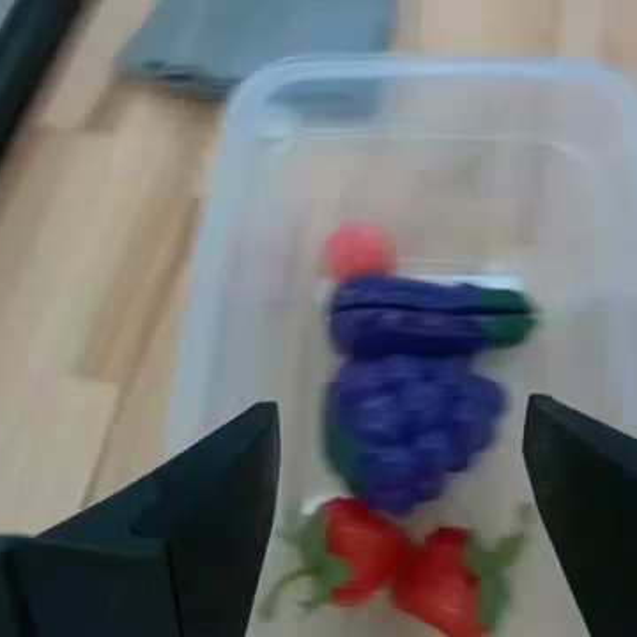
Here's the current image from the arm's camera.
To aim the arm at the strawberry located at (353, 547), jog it 8 mm to the left and 62 mm down.
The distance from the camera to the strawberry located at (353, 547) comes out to 166 mm.
